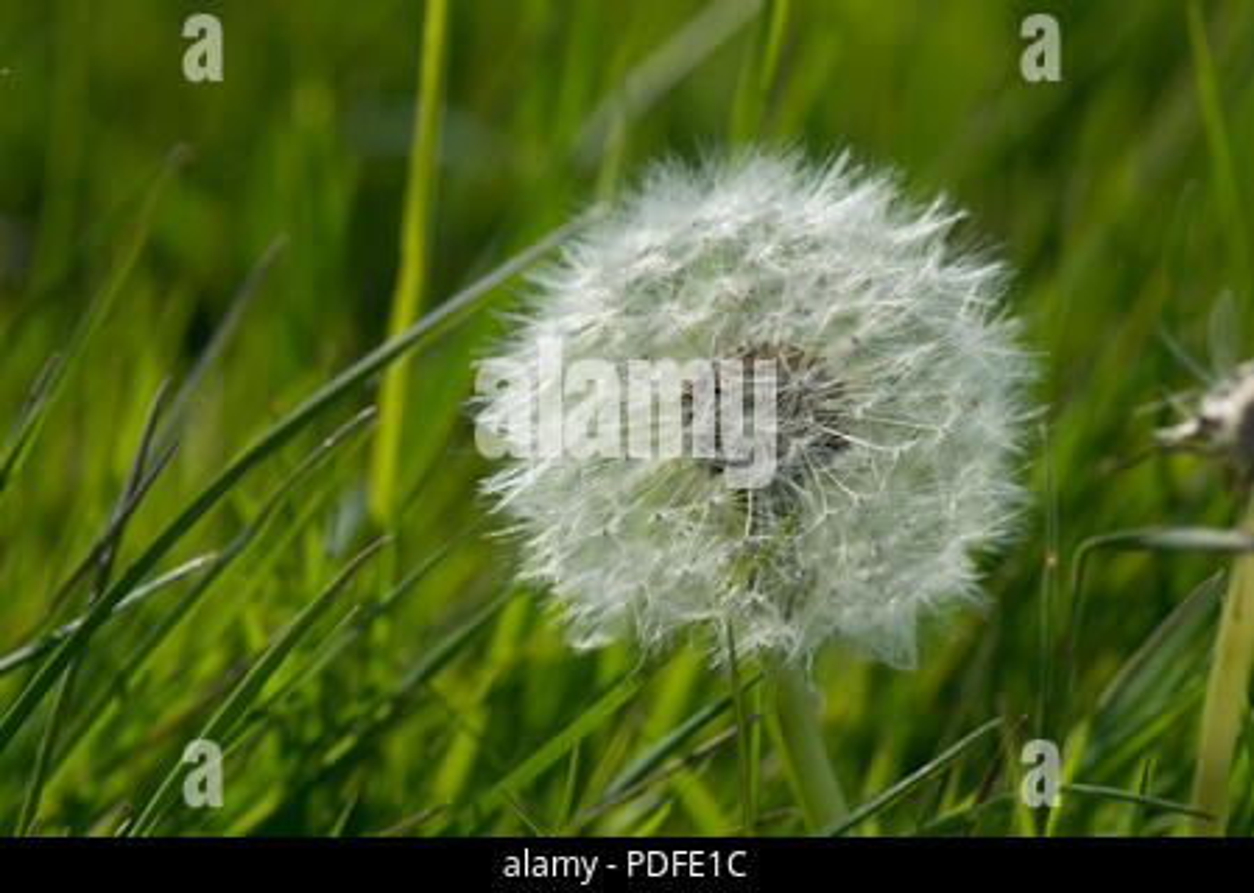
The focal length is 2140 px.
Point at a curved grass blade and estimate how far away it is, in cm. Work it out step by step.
Pixel: (252, 685)
Endpoints: (129, 833), (378, 539)
Size in the image = √((378 - 129)² + (833 - 539)²) = 385 px
Physical size ≈ 3.2 cm
Depth = focal length × physical size / size in the image = 2140 × 3.2 / 385 = 17.8 cm
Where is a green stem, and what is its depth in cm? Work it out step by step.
Pixel: (805, 746)
Endpoints: (783, 662), (825, 827)
Size in the image = √((825 - 783)² + (827 - 662)²) = 170 px
Physical size ≈ 1.5 cm
Depth = focal length × physical size / size in the image = 2140 × 1.5 / 170 = 18.9 cm
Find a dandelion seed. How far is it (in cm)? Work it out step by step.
Pixel: (842, 417)
Endpoints: (657, 646), (886, 182)
Size in the image = √((886 - 657)² + (646 - 182)²) = 517 px
Physical size ≈ 4.6 cm
Depth = focal length × physical size / size in the image = 2140 × 4.6 / 517 = 19.0 cm
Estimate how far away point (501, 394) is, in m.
0.193
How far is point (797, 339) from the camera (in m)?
0.192
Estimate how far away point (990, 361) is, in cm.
19.2
